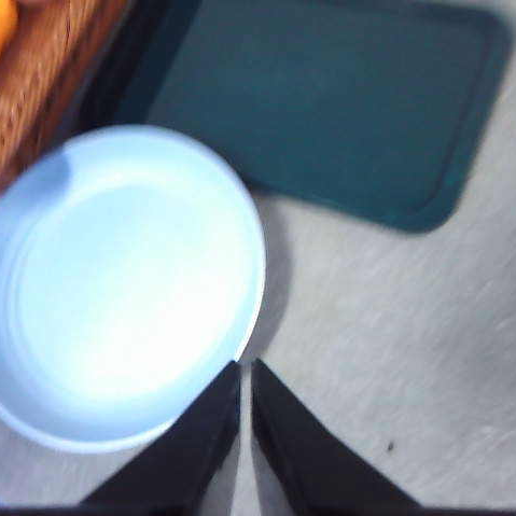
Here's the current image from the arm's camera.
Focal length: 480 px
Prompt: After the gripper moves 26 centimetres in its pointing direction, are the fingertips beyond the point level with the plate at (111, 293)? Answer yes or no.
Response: yes

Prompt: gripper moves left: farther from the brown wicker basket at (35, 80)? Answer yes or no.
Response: no

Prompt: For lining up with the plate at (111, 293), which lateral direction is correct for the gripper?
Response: left

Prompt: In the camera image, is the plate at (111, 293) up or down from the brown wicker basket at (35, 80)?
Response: down

